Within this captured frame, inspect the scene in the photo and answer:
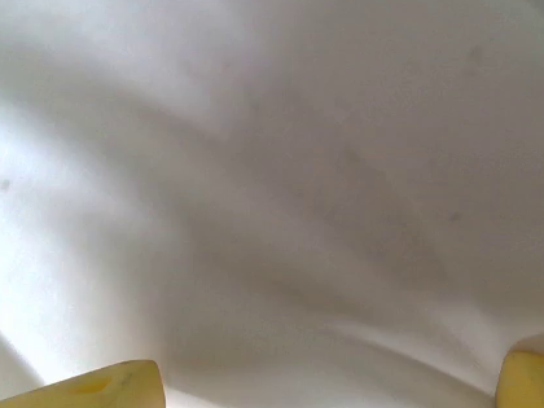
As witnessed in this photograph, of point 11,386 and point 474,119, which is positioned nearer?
point 474,119

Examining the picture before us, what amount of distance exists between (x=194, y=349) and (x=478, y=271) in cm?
6.3

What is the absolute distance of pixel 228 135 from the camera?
0.10m

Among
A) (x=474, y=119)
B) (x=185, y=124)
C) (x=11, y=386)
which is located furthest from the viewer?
(x=11, y=386)

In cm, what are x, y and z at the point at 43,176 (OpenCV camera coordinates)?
(-5.1, -0.6, 11.8)

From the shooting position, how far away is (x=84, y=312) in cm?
12.4

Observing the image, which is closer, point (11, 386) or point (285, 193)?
point (285, 193)

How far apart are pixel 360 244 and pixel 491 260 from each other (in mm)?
24

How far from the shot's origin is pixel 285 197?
9.8cm

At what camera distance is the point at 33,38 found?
110 millimetres

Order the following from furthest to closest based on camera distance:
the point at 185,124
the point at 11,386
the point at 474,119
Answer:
the point at 11,386, the point at 185,124, the point at 474,119

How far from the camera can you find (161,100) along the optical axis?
102 mm

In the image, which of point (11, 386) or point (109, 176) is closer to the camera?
point (109, 176)

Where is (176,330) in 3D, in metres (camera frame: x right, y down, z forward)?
(-0.021, 0.028, 0.116)

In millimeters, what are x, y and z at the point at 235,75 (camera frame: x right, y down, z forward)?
(-7, -24, 95)

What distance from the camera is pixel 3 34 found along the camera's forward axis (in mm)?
112

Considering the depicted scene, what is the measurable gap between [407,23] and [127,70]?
0.06 metres

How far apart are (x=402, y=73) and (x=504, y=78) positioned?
1.7 centimetres

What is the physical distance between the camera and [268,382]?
0.351ft

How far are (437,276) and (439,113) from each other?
0.03 m

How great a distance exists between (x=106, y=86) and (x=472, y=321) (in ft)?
0.28

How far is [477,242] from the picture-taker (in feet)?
0.28

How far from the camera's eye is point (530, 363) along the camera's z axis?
81 mm
